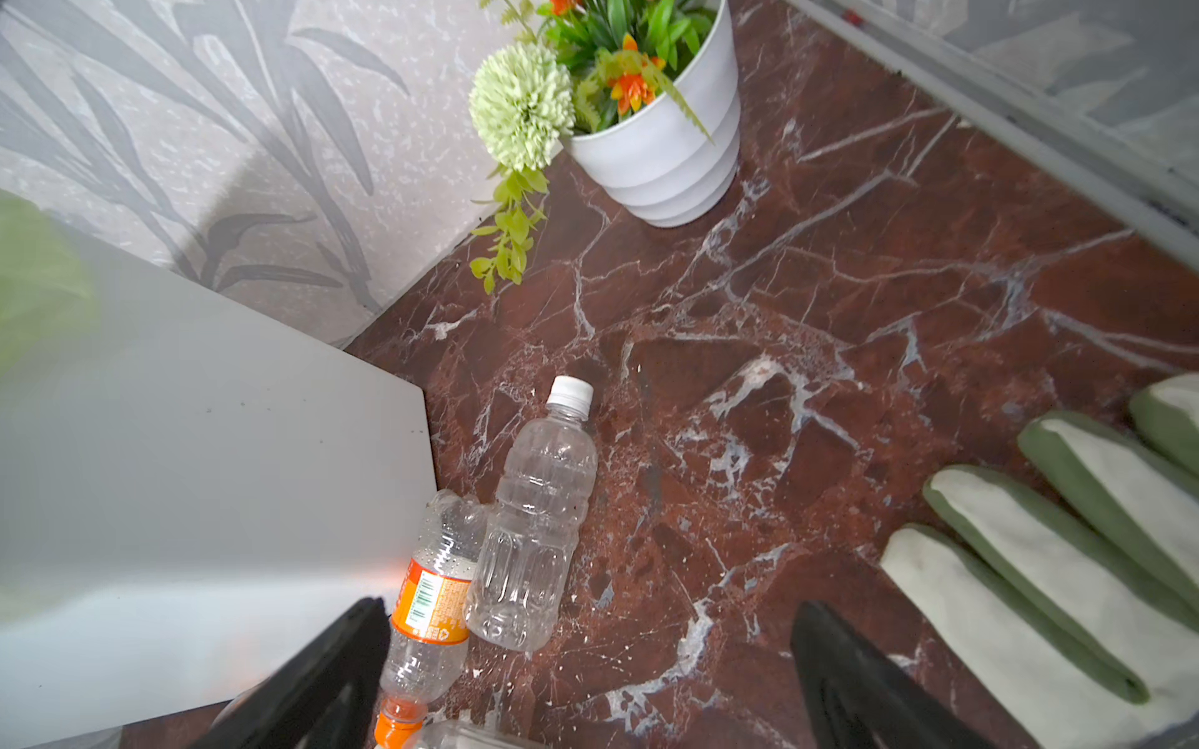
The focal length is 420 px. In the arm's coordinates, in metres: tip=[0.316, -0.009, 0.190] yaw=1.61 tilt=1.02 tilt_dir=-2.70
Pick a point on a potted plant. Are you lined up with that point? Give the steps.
Potted plant: at (614, 82)
Spot straight below the gripper: (757, 599)
Gap right in the image: about -0.006 m
Gap up in the image: about 0.250 m
Image right, in the arm's axes = (cos(yaw), sin(yaw)) = (cos(1.61), sin(1.61)) = (-0.039, 0.999)
Image up, in the arm's axes = (-sin(yaw), cos(yaw)) = (-0.999, -0.039)
Move = gap right * image right + gap up * image up = -0.006 * (-0.039, 0.999) + 0.250 * (-0.999, -0.039) = (-0.250, -0.016) m
New position = tip + move = (0.316, -0.009) + (-0.250, -0.016) = (0.066, -0.025) m
Distance to move = sqrt((-0.250)^2 + (-0.016)^2) = 0.251 m
Lined up (within 0.02 m)? 0.251 >= 0.02, so no
